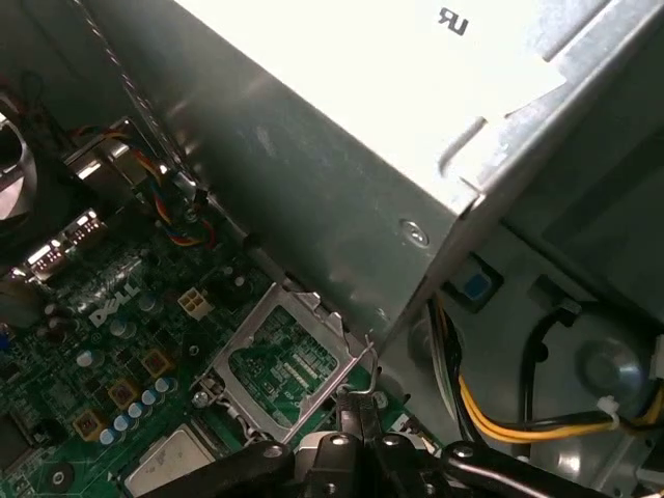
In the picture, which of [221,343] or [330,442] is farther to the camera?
[221,343]

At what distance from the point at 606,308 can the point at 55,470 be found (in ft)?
0.868

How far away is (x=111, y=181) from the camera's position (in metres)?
0.193

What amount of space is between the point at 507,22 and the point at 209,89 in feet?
0.218

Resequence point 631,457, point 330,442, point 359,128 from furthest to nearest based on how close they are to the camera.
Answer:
point 631,457
point 330,442
point 359,128

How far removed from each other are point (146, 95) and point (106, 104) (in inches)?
1.18

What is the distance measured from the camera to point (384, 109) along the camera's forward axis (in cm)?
6.4

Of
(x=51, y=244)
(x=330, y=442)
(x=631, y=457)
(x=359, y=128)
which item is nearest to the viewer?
(x=359, y=128)

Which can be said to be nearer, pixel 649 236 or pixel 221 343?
pixel 649 236

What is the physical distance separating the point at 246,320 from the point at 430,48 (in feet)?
0.506

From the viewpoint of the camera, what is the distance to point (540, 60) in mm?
66

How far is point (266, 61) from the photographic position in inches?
2.70

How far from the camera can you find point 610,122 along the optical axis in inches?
5.41

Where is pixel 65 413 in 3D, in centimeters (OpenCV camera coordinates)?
(-12.1, 7.2, 18.4)

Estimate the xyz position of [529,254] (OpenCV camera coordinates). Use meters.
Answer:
(0.103, 0.000, 0.213)

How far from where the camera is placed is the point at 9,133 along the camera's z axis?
0.425 feet

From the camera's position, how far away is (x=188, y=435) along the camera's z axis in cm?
17.4

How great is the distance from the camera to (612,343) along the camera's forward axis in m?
0.197

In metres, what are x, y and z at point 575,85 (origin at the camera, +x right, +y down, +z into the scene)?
(0.038, -0.027, 0.064)

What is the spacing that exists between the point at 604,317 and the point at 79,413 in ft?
0.827

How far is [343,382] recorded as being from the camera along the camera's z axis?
0.182 m

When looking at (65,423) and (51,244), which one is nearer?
(65,423)

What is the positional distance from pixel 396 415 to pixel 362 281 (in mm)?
87
